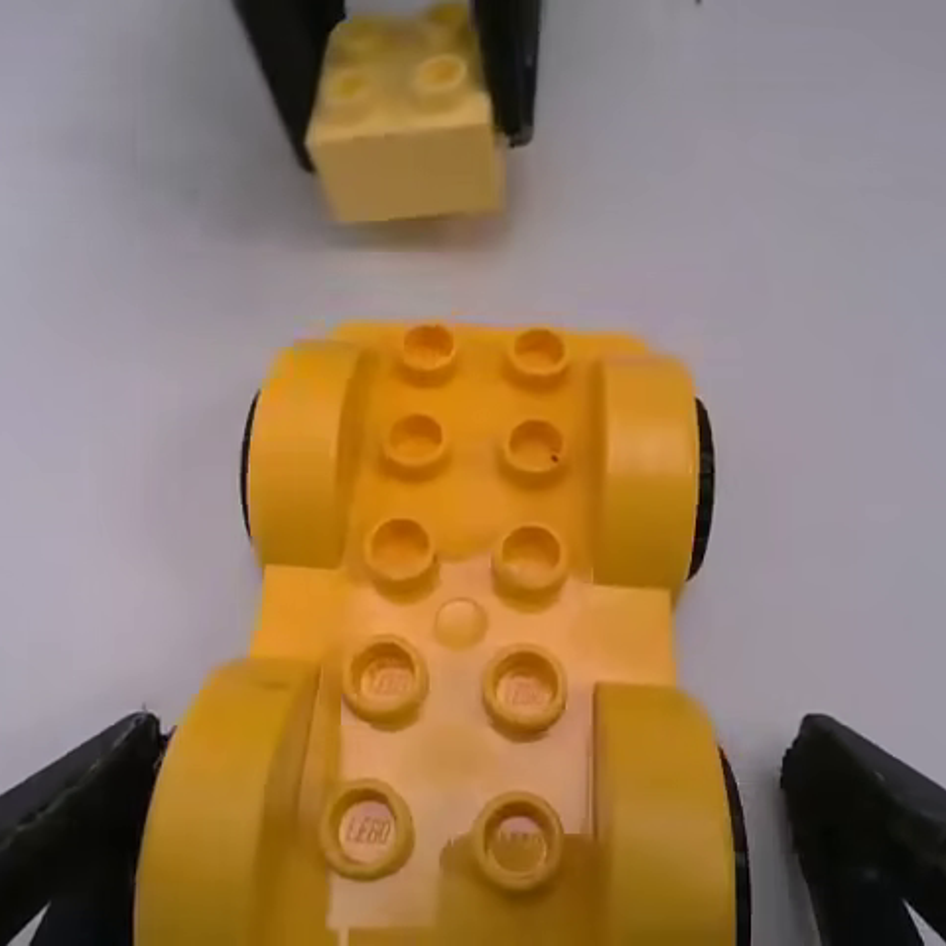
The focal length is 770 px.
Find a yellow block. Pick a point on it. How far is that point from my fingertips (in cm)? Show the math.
Where the fingertips would meet: at (472, 759), depth ≈ 9.5 cm
Yellow block: at (405, 142), depth ≈ 12.8 cm
Ahead = object depth - fingertip depth = 12.8 - 9.5 = 3.3 cm
Right of the fingertips ≈ -1.1 cm
Down from the fingertips ≈ -9.1 cm
Distance = √(ahead² + right² + down²) = √(3.3² + (-1.1)² + (-9.1)²) = 9.7 cm
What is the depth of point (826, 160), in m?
0.167
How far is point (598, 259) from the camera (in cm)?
15.3
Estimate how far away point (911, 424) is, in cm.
13.1
